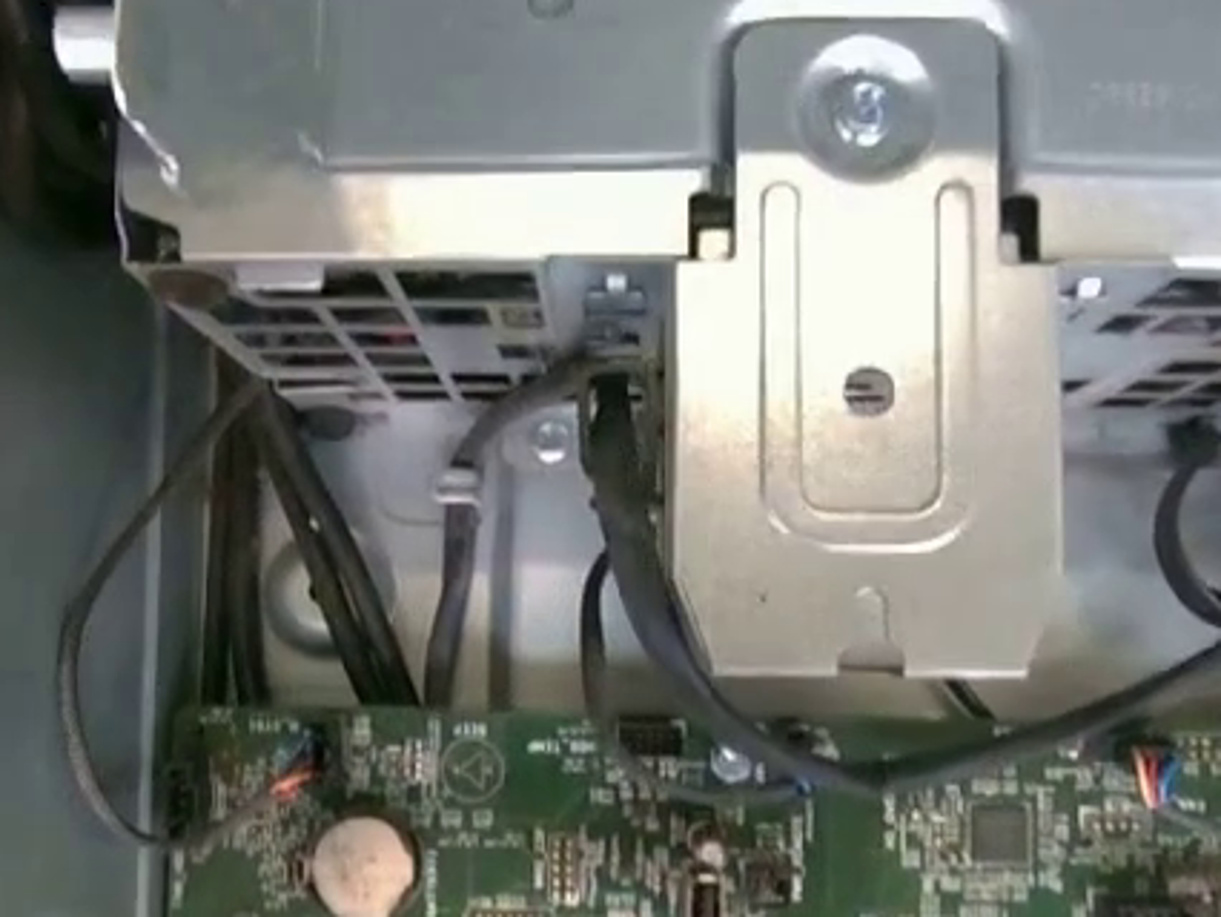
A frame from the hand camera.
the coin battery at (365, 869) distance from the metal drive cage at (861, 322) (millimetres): 136
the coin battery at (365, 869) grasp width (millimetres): 21
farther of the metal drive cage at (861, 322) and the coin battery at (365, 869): coin battery
